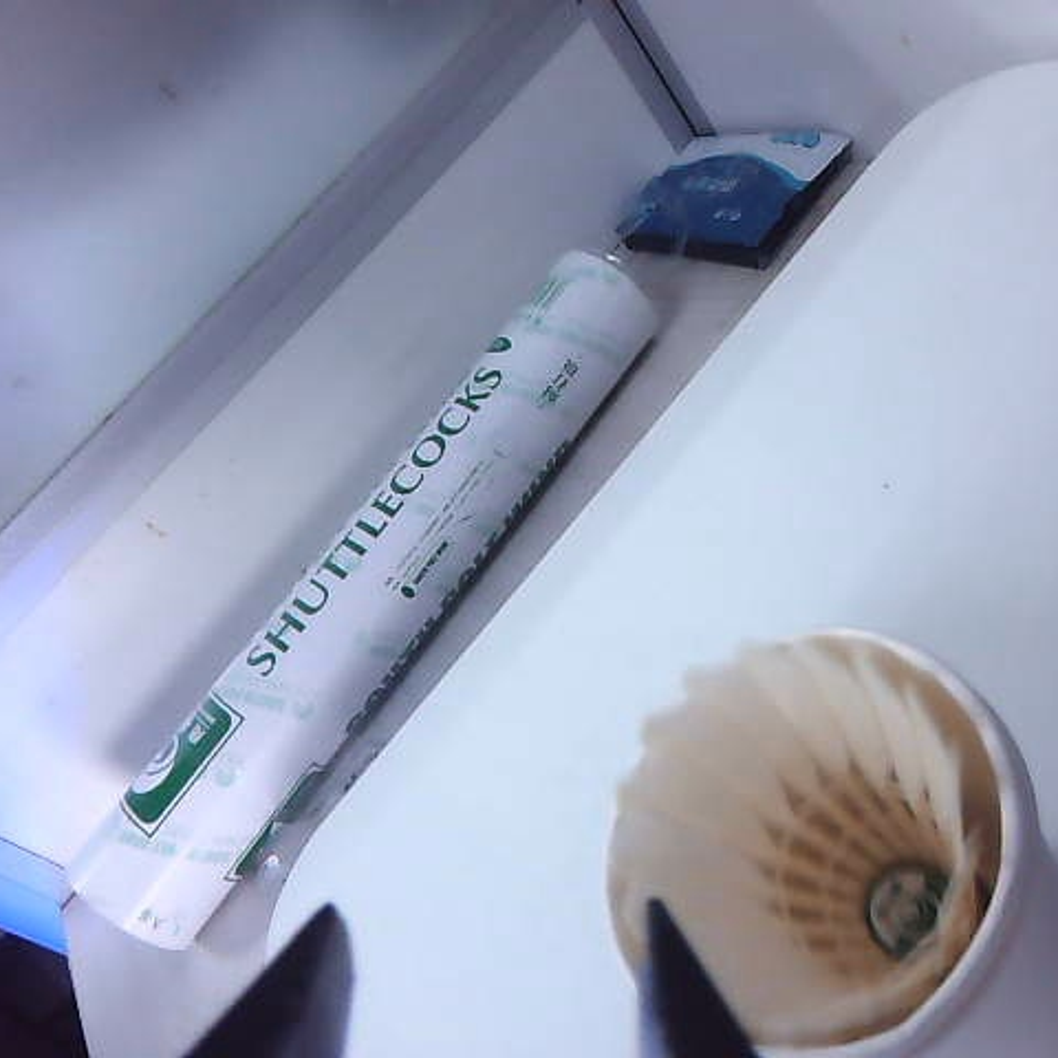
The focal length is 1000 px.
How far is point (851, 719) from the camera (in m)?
0.180
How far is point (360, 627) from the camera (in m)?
0.489
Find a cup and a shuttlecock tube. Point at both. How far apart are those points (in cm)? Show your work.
Cup: pixel (1034, 918), depth ≈ 15.1 cm
Shuttlecock tube: pixel (406, 574), depth ≈ 49.7 cm
Difference across the image ≈ 16.3 cm
Depth difference = 49.7 - 15.1 = 34.6 cm
Distance = sqrt(difference across the image^2 + depth difference^2) = sqrt(16.3^2 + 34.6^2) = 38.2 cm
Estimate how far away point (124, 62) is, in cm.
49.4
